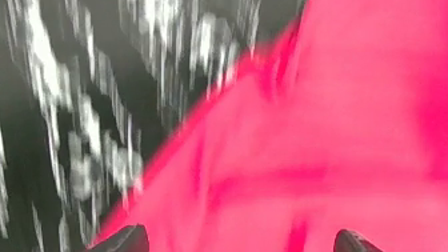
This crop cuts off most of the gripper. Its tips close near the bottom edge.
Operator: Is the pink shirt at pixel [420, 143] positioned less than 9 inches from the arm's fingertips?
Robot: no
